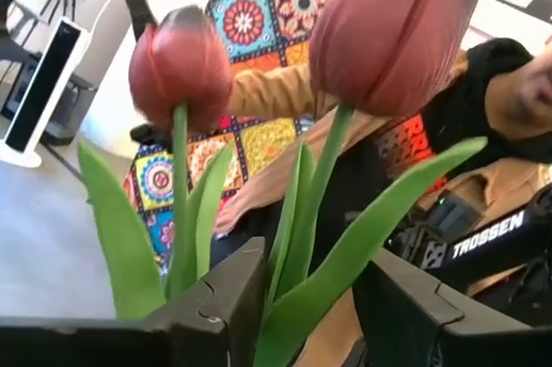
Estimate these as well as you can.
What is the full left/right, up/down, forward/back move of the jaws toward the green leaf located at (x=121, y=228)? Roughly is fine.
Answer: 0.06 meters left, 0.00 meters up, 0.01 meters forward.
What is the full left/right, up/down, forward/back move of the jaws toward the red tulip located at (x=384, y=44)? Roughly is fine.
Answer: 0.02 meters right, 0.06 meters up, 0.00 meters forward.
